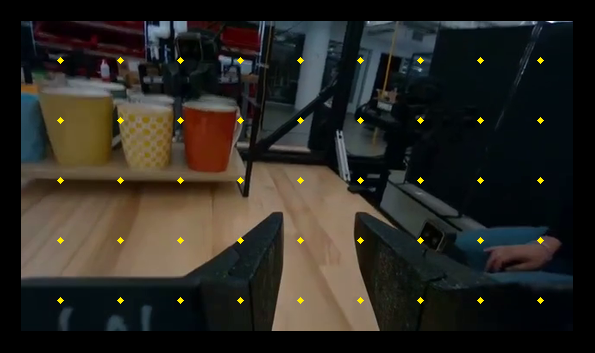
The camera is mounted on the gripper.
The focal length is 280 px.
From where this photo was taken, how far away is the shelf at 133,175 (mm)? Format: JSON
{"answer_mm": 475}
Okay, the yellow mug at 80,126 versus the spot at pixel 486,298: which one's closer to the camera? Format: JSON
{"answer": "spot at pixel 486,298"}
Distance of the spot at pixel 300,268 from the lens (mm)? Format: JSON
{"answer_mm": 377}
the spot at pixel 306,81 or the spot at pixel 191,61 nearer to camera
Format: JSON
{"answer": "spot at pixel 191,61"}
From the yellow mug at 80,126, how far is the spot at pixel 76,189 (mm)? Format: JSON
{"answer_mm": 112}
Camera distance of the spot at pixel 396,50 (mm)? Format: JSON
{"answer_mm": 4194}
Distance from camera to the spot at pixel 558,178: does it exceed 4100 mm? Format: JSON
{"answer": false}
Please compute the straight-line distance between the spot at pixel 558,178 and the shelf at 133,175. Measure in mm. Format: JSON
{"answer_mm": 2554}
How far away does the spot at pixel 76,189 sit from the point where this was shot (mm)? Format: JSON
{"answer_mm": 471}
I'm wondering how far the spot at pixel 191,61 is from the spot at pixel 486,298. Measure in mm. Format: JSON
{"answer_mm": 586}
